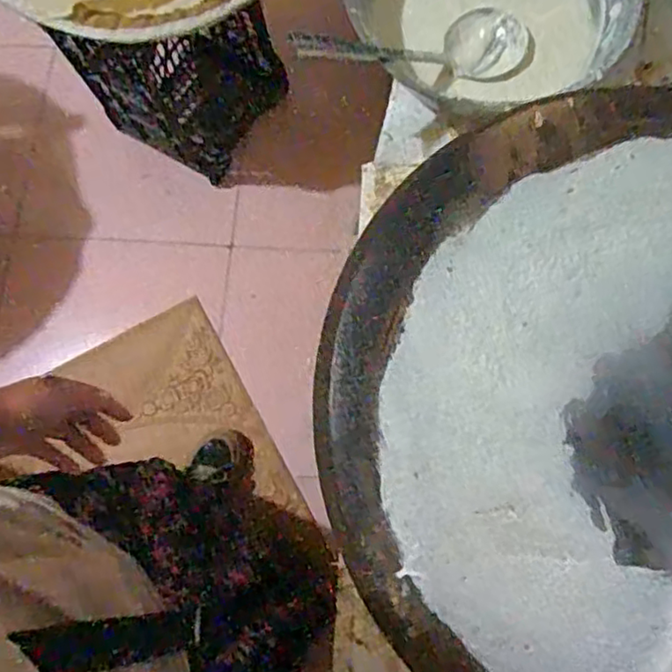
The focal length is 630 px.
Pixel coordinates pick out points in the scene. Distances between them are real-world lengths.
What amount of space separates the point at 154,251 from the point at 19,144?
0.416 metres

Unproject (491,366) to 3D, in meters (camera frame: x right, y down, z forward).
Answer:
(0.122, 0.024, 0.482)

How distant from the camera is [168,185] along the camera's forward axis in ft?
5.155

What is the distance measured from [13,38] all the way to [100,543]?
161.2cm

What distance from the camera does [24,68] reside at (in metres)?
1.770

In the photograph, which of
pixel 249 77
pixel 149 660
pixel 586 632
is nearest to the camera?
pixel 586 632

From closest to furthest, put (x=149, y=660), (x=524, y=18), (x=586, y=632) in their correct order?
1. (x=586, y=632)
2. (x=149, y=660)
3. (x=524, y=18)

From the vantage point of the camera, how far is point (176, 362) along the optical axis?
139.9cm

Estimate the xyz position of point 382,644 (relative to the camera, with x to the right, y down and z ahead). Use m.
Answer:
(0.054, 0.340, 0.701)

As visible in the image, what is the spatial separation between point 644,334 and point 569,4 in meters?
0.561

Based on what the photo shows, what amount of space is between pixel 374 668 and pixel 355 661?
2.2cm

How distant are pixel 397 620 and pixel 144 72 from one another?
51.72 inches

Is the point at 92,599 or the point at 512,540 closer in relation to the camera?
the point at 512,540

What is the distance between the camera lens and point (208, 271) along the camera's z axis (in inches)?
60.86

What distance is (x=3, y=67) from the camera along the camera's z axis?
1762 millimetres

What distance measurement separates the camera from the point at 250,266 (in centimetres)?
152.8

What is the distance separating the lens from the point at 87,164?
5.231 ft

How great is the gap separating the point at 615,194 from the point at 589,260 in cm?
6.1

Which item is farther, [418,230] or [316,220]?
[316,220]

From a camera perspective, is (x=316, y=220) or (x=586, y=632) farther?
(x=316, y=220)

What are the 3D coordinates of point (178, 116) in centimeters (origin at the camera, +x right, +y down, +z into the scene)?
(-35.9, -50.8, 150.1)

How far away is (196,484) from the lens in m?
1.236

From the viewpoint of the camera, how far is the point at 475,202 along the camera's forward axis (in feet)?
1.689
